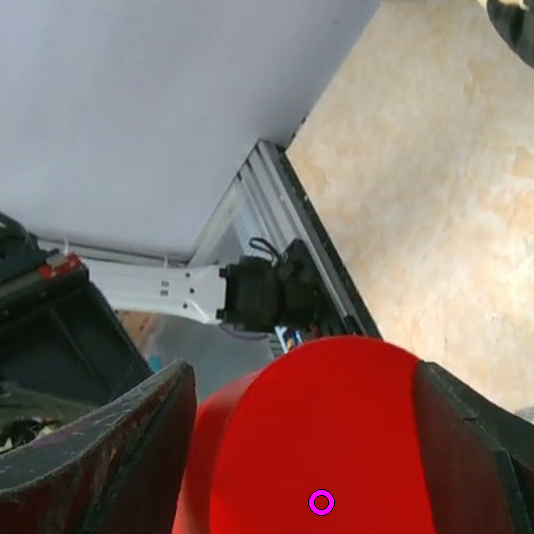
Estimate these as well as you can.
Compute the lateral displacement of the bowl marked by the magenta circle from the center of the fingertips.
right 0.4 cm
